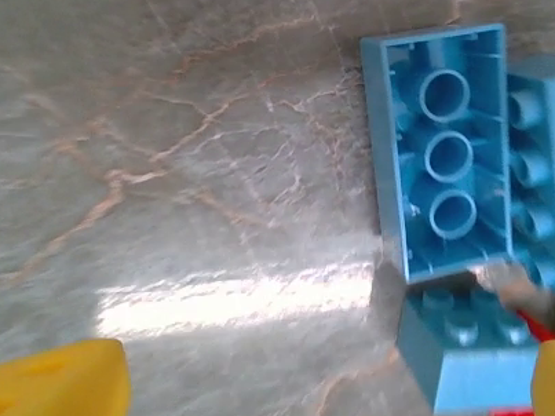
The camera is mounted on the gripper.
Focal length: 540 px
- Scanning the photo from top to bottom, which of the small light blue brick at 473,350 or the upturned blue brick at 440,150 would you reach last?
- the small light blue brick
- From the viewpoint of someone looking out from the camera, is the upturned blue brick at 440,150 on their left or right?
- right
